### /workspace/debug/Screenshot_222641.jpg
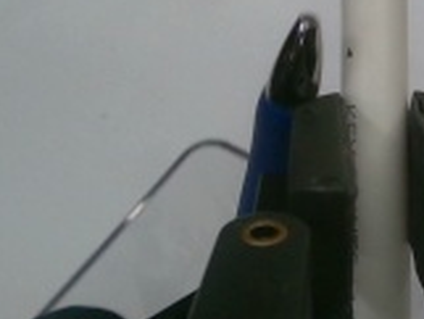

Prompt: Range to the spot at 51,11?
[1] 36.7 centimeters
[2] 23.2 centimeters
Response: [1] 36.7 centimeters

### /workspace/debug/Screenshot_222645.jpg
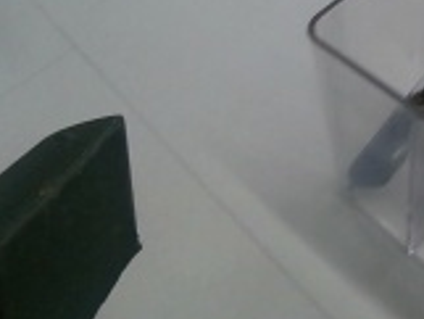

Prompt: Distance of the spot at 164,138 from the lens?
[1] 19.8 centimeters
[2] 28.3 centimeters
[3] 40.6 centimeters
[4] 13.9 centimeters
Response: [2] 28.3 centimeters

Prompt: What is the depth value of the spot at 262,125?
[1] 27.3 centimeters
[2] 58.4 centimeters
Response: [1] 27.3 centimeters

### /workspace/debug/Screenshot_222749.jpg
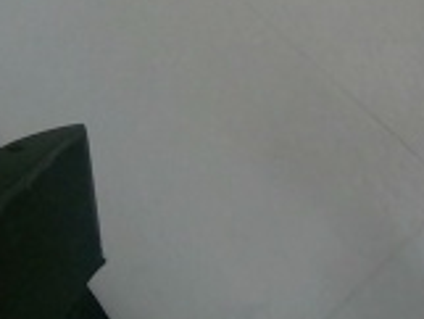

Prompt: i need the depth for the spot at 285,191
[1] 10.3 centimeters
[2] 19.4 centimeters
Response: [2] 19.4 centimeters

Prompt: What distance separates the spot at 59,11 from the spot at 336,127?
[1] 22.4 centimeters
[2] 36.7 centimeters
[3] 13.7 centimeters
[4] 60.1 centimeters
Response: [3] 13.7 centimeters

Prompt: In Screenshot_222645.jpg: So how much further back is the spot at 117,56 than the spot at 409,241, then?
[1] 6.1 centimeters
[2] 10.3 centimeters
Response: [2] 10.3 centimeters

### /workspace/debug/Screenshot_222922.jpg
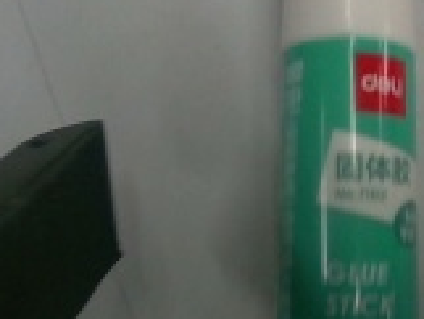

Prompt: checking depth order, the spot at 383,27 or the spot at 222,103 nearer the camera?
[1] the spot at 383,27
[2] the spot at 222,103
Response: [1] the spot at 383,27

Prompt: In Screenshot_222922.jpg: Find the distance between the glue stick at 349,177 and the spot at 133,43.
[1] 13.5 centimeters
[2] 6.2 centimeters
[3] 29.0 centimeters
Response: [2] 6.2 centimeters

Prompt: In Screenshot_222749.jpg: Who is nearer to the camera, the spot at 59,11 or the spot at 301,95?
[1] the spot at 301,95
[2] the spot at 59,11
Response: [1] the spot at 301,95

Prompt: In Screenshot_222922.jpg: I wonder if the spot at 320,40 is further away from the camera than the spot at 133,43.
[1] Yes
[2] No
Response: [2] No

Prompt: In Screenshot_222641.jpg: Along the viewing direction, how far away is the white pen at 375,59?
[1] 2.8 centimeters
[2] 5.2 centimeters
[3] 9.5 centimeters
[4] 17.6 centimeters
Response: [3] 9.5 centimeters

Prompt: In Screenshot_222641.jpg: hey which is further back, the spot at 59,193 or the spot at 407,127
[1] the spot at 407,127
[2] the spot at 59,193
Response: [2] the spot at 59,193

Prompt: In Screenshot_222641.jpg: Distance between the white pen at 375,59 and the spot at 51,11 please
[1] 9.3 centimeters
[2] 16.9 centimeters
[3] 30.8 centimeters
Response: [3] 30.8 centimeters

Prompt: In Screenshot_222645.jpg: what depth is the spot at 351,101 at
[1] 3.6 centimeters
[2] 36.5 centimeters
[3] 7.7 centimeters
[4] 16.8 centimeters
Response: [4] 16.8 centimeters

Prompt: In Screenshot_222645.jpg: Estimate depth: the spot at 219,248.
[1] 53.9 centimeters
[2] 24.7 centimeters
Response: [2] 24.7 centimeters

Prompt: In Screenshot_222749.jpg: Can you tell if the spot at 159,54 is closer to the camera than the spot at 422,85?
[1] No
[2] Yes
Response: [1] No

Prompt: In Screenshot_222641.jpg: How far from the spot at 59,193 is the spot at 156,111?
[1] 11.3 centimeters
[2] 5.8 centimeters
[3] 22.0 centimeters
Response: [2] 5.8 centimeters

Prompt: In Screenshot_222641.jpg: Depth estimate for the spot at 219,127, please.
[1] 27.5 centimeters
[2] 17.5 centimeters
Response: [1] 27.5 centimeters

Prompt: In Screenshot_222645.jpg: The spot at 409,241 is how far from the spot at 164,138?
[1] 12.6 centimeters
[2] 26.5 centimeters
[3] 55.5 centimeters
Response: [1] 12.6 centimeters

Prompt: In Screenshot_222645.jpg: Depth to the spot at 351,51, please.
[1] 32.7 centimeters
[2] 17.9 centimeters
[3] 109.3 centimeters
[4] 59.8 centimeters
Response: [2] 17.9 centimeters

